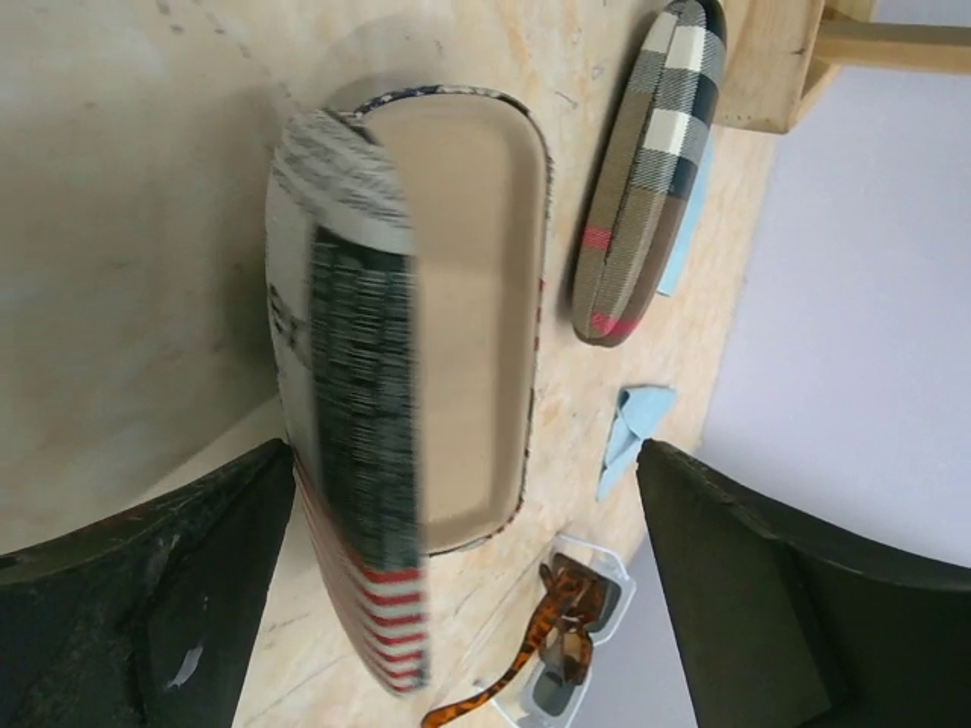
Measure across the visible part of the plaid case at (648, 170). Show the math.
Physical span ≈ 4.1 cm
Edges: (605, 158), (693, 183)
Span in the image = √((693 − 605)² + (183 − 158)²) = 91 px
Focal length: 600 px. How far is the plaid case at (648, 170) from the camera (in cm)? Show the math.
Distance from the camera = focal length × physical span / span in the image = 600 × 4.1 / 91 = 27.0 cm
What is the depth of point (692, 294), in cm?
51.2
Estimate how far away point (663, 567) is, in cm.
13.0
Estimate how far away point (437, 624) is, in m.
0.310
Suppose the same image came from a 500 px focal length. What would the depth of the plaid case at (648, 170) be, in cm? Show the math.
Distance from the camera = focal length × physical span / span in the image = 500 × 4.1 / 91 = 22.5 cm
